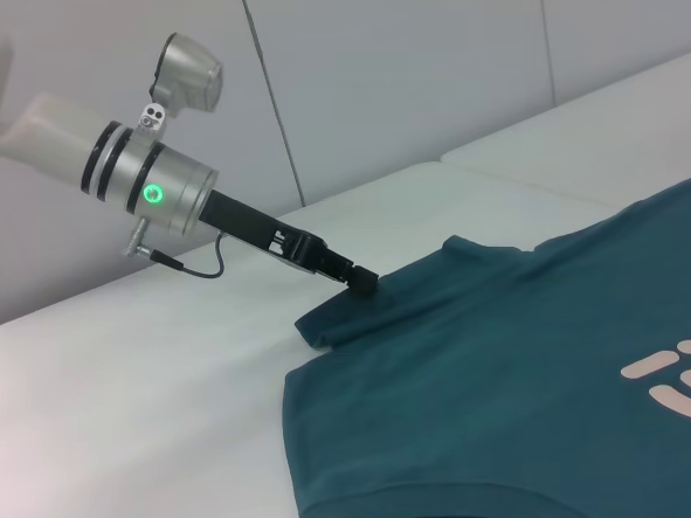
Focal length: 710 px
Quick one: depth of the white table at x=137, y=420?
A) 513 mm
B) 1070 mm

A)

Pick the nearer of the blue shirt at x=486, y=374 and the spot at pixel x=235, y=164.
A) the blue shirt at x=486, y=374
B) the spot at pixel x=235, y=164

A)

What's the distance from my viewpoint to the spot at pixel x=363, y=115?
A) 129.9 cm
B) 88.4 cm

B)

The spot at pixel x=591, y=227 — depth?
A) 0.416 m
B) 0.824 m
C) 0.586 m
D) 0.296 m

C)

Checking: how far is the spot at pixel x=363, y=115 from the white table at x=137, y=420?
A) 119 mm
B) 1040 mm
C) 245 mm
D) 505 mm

D)

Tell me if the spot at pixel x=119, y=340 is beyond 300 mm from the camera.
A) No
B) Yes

B)

